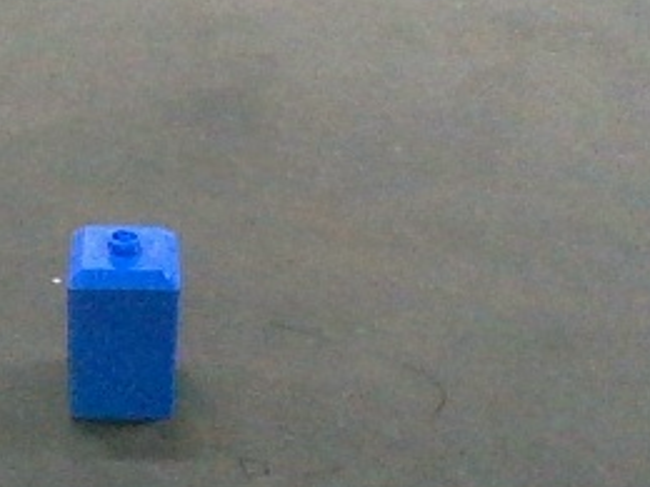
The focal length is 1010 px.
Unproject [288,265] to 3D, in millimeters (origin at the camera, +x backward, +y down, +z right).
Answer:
(-551, 13, -21)

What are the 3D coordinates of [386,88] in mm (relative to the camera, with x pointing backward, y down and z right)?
(-821, -123, 46)

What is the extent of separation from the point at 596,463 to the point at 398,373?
9.3 cm

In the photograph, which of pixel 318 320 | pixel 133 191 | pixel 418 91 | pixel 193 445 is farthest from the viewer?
pixel 418 91

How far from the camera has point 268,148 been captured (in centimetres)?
68.9

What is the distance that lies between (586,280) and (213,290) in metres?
0.207

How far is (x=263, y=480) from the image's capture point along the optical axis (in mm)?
402

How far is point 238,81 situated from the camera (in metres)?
0.798

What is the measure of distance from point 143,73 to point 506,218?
0.320 meters

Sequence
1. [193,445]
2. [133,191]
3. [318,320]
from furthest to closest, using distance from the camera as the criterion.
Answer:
[133,191] → [318,320] → [193,445]

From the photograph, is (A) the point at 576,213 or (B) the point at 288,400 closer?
(B) the point at 288,400

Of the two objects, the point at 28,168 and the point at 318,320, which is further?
the point at 28,168

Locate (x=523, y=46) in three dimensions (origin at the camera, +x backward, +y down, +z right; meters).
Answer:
(-0.961, -0.180, 0.177)

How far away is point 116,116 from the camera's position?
71.0cm

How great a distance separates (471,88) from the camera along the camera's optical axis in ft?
2.760

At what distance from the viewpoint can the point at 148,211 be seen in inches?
23.23

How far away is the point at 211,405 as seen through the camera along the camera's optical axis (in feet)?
1.437

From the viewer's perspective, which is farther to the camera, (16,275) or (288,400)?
(16,275)

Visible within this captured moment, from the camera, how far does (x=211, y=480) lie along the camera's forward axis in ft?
1.304

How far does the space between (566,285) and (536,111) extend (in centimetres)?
27.0

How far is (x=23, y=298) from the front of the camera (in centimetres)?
49.1

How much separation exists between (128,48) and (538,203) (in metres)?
0.373

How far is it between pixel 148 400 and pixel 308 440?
0.069 metres
